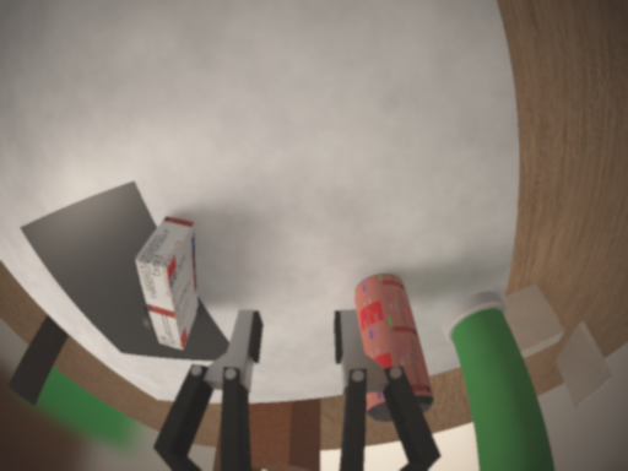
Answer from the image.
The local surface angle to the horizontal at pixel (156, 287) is 0 deg.
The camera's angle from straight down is 36 deg.
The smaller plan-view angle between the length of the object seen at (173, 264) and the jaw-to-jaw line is 74 deg.
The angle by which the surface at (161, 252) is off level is 90 deg.
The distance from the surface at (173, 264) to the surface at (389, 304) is 183 millimetres.
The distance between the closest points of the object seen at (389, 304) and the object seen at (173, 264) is 164 millimetres.
